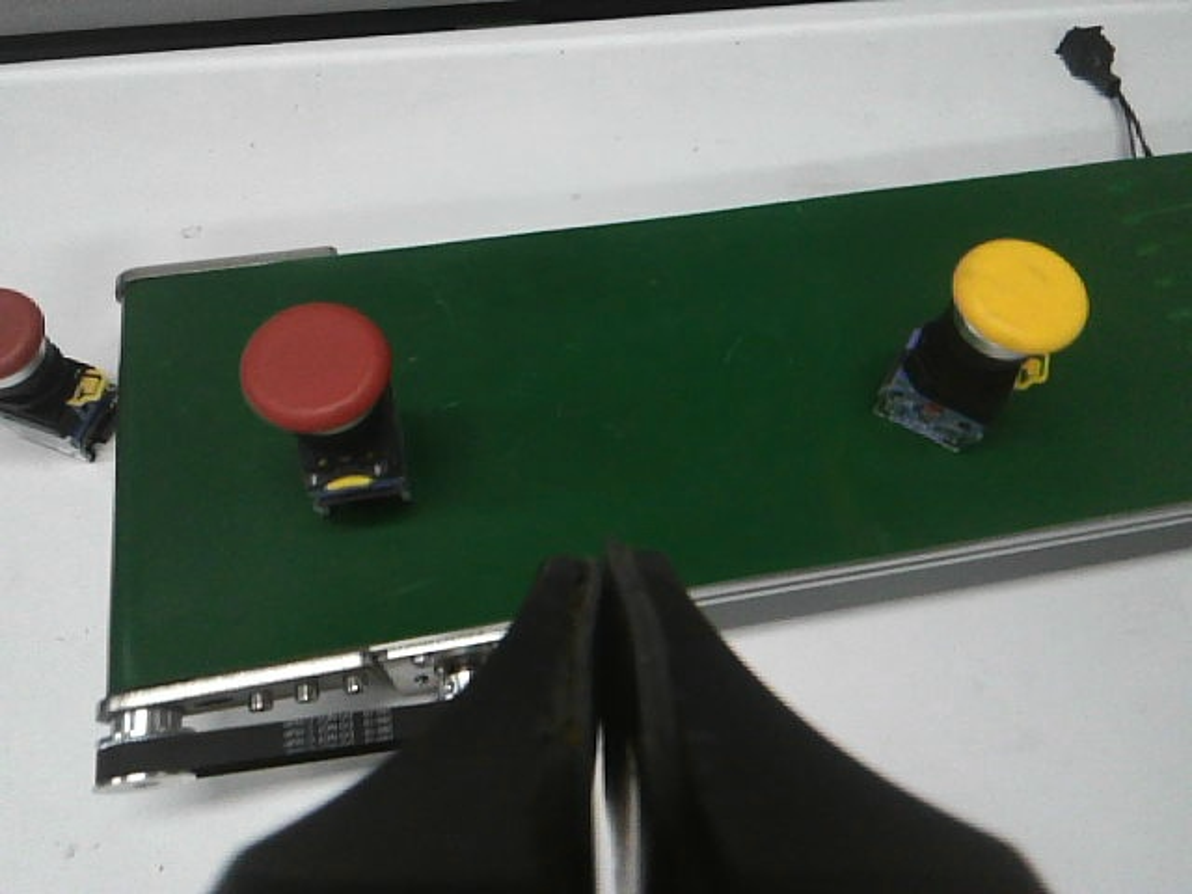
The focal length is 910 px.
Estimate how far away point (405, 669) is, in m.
0.291
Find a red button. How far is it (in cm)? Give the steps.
Position in the image: (317, 364)
Opposite edges: (241, 367), (390, 367)
Apparent size = 390 - 241 = 149 px
True size ≈ 4.0 cm
Distance from the camera = focal length * true size / apparent size = 910 * 4.0 / 149 = 24.4 cm
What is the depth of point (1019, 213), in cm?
36.5
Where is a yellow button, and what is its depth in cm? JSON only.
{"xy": [1025, 298], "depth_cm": 26.4}
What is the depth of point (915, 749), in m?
0.341
